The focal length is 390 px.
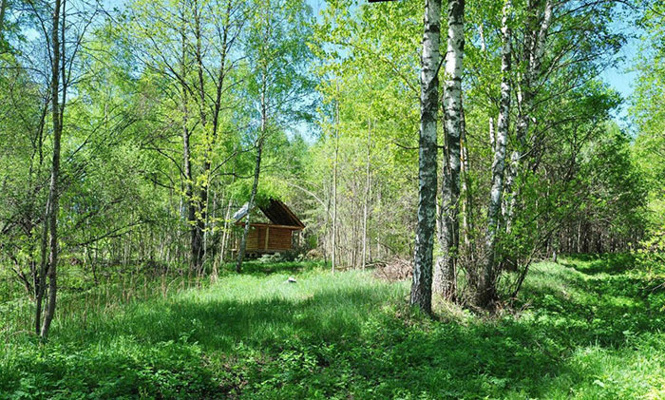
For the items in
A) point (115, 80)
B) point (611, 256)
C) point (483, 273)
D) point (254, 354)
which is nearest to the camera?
point (254, 354)

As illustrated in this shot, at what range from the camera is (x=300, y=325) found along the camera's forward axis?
5.97 metres

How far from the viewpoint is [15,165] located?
9.02 m

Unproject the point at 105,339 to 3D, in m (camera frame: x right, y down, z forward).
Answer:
(-2.95, 1.82, 5.09)

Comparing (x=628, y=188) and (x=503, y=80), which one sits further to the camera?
(x=628, y=188)

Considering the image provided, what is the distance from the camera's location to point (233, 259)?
71.0 ft

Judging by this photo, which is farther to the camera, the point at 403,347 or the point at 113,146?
the point at 113,146

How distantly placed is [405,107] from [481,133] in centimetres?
602

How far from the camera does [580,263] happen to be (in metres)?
20.4

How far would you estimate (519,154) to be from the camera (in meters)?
10.2

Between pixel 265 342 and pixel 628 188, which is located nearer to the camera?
pixel 265 342

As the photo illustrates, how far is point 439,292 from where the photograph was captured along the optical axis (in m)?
7.09

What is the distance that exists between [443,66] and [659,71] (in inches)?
479

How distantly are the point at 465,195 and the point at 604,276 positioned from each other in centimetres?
1142

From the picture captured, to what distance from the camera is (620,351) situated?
4918mm

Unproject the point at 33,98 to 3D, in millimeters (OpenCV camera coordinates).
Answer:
(-7090, -2412, 9297)

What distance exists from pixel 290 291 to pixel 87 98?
7052 mm

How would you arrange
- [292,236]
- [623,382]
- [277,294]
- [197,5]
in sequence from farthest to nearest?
[292,236] → [197,5] → [277,294] → [623,382]

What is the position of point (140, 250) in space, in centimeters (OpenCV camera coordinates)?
(-435, 114, 886)

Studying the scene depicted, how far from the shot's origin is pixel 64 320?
20.5 feet

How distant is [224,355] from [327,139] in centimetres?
1115

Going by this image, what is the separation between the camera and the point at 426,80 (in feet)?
20.9

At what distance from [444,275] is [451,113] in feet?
9.45
